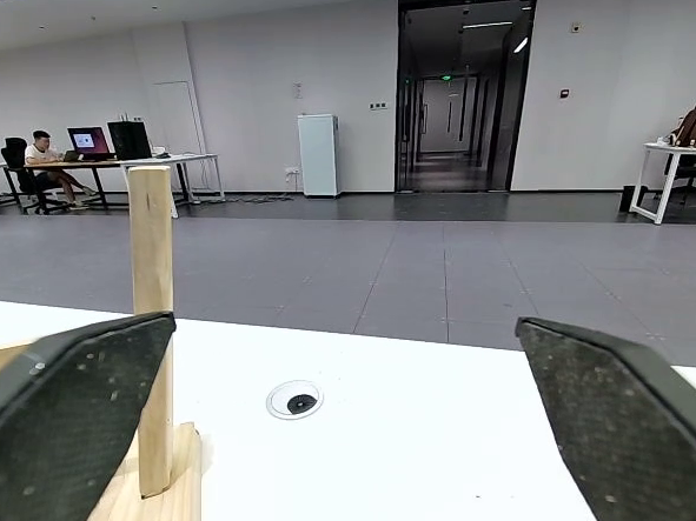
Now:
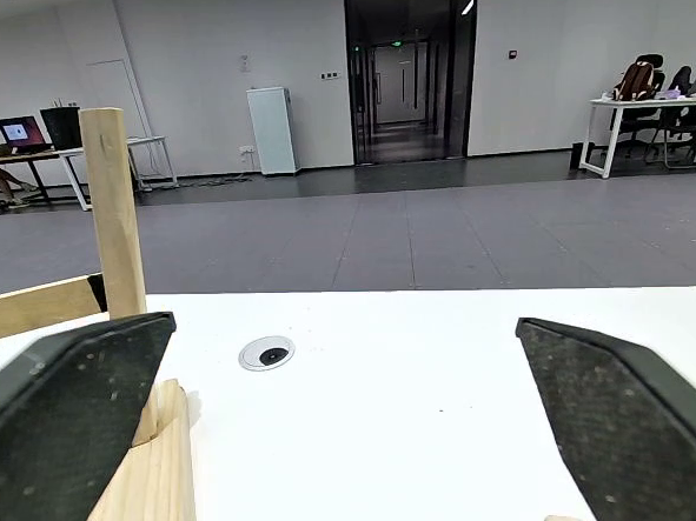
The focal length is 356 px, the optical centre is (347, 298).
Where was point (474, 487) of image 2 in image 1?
out of view
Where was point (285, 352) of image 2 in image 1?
[313, 400]
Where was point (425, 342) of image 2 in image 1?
[461, 408]
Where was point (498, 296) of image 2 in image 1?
hidden
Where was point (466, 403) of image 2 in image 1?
[505, 491]
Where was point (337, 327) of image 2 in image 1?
[367, 377]
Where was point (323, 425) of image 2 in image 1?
[345, 495]
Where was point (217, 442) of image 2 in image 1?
[232, 500]
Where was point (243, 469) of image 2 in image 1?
out of view
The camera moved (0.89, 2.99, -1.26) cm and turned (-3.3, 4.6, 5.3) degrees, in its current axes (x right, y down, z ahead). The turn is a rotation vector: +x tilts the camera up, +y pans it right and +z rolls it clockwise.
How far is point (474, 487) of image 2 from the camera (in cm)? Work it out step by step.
Match in image 1: out of view, so can't triangulate
Estimated depth ≈ 23.2 cm
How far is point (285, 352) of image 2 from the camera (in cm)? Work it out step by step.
Match in image 1: (313, 400)
Lens distortion: small
With the camera's turn undone = (313, 400) rotated by (3.3, -4.6, -5.3) degrees = (293, 383)
Disparity in y = 383 - 352 = 31 px
Pixels from centre = 383 - 298 = 85 px
Depth = (focal length * move down - pixels from centre * move ahead) / disparity = (356 * 2.99 - 85 * (-1.26)) / 31 = (1064.44 - (-107.1)) / 31 = 1171.54 / 31 = 37.8 cm
